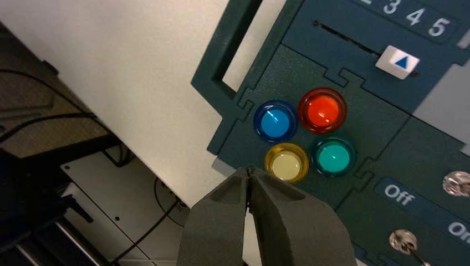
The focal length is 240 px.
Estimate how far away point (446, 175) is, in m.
0.154
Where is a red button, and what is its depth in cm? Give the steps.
Pixel: (323, 110)
Edge pixels: (298, 116), (346, 105)
Span in pixels = sqrt((346 - 298)^2 + (116 - 105)^2) = 49 px
Real span: about 3.2 cm
Distance = focal length * real span / span in pixels = 240 * 3.2 / 49 = 15.7 cm
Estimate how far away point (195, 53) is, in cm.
26.8
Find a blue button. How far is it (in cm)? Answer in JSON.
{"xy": [275, 121], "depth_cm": 16.9}
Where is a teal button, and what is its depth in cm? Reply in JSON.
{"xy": [333, 157], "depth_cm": 16.2}
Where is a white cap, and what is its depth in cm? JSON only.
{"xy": [397, 61], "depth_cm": 13.6}
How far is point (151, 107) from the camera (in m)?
0.296
